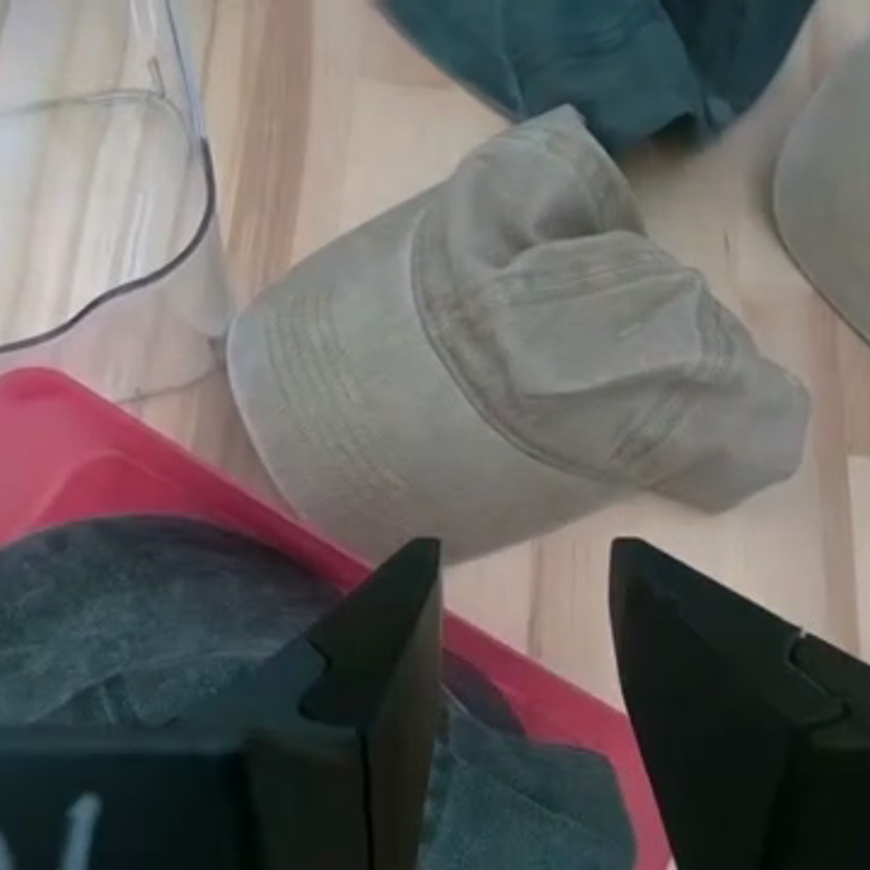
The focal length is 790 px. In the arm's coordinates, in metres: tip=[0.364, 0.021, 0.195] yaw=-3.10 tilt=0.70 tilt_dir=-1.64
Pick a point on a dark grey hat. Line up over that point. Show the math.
Dark grey hat: pixel (90, 641)
Spot straight below the gripper: (440, 675)
Offset right in the picture ≈ -0.116 m
Offset up in the picture ≈ 0.006 m
Picture right, in the arm's axes = (cos(yaw), sin(yaw)) = (cos(-3.10), sin(-3.10)) = (-0.999, -0.042)
Picture up, in the arm's axes = (-sin(yaw), cos(yaw)) = (0.042, -0.999)
Move = offset right * picture right + offset up * picture up = -0.116 * (-0.999, -0.042) + 0.006 * (0.042, -0.999) = (0.116, -0.001) m
New position = tip + move = (0.364, 0.021) + (0.116, -0.001) = (0.480, 0.020) m
Length of the move = sqrt(0.116^2 + (-0.001)^2) = 0.116 m
Lined up already (within 0.02 m)? 0.116 >= 0.02, so no
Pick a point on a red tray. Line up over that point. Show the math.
Red tray: pixel (42, 436)
Spot straight below the gripper: (440, 675)
Offset right in the picture ≈ -0.158 m
Offset up in the picture ≈ 0.088 m
Picture right, in the arm's axes = (cos(yaw), sin(yaw)) = (cos(-3.10), sin(-3.10)) = (-0.999, -0.042)
Picture up, in the arm's axes = (-sin(yaw), cos(yaw)) = (0.042, -0.999)
Move = offset right * picture right + offset up * picture up = -0.158 * (-0.999, -0.042) + 0.088 * (0.042, -0.999) = (0.162, -0.081) m
New position = tip + move = (0.364, 0.021) + (0.162, -0.081) = (0.526, -0.060) m
Length of the move = sqrt(0.162^2 + (-0.081)^2) = 0.181 m
Lined up already (within 0.02 m)? 0.181 >= 0.02, so no
